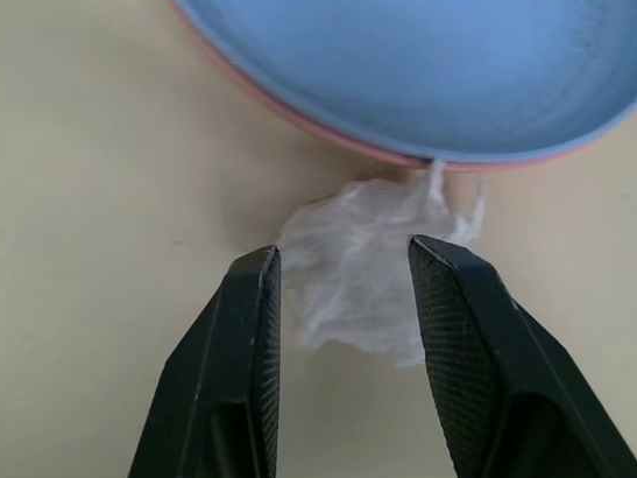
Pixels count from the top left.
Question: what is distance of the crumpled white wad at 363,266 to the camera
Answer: 12.0 cm

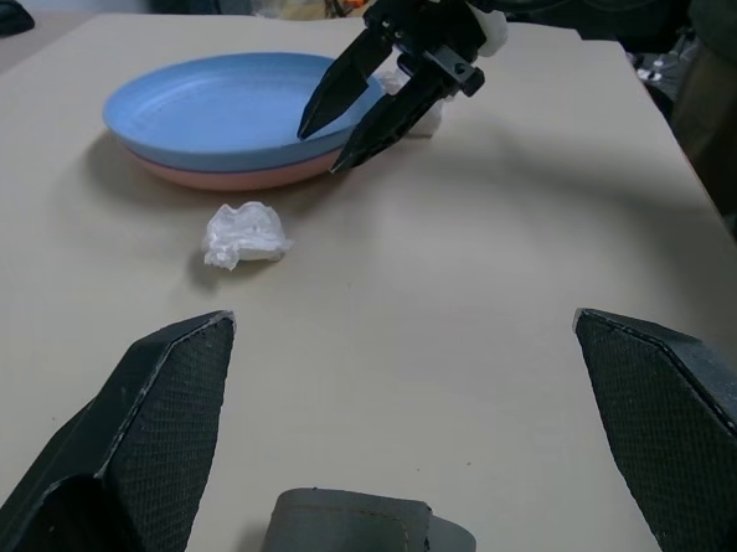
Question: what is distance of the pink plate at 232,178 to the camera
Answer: 30.1 cm

